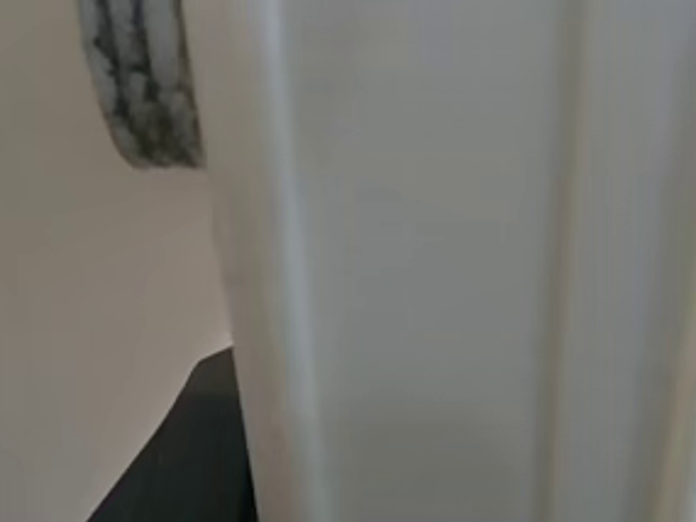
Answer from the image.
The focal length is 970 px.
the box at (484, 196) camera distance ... 6 cm
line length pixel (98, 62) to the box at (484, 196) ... 3 cm
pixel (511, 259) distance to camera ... 6 cm
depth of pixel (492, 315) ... 6 cm
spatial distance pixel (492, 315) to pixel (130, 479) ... 3 cm
